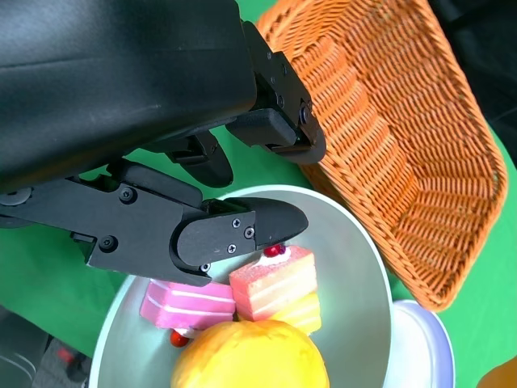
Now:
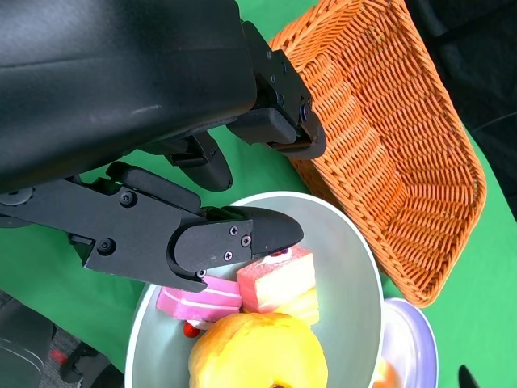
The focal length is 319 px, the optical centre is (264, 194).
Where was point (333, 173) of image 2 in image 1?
[334, 164]
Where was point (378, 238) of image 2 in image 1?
[386, 237]
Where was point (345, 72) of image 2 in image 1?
[349, 55]
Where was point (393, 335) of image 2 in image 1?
[405, 340]
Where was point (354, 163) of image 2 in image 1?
[360, 155]
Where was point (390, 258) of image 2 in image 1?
[400, 258]
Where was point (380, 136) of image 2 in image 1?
[389, 125]
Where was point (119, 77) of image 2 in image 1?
on the gripper
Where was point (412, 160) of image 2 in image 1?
[424, 151]
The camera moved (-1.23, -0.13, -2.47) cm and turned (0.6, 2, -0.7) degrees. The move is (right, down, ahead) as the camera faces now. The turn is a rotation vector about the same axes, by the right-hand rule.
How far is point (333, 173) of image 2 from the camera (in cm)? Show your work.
Same point in image 1: (334, 164)
Lens distortion: small
With the camera's turn undone = (334, 164) rotated by (-0.6, -2, 0.7) degrees = (323, 168)
Parallax in x = 323 − 333 = -10 px
Pixels from centre = 323 − 264 = 59 px
Depth = (focal length × move right − pixels from centre × move ahead) / parallax = (319 × (-1.23) − 59 × (-2.47)) / (-10) = (-392.37 − (-145.73)) / (-10) = -246.64 / (-10) = 24.7 cm
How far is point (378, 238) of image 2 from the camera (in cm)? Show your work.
Same point in image 1: (386, 237)
Lens distortion: small
With the camera's turn undone = (386, 237) rotated by (-0.6, -2, 0.7) degrees = (373, 241)
Parallax in x = 373 − 378 = -5 px, too small to triangulate
Estimated depth ≈ 26.9 cm
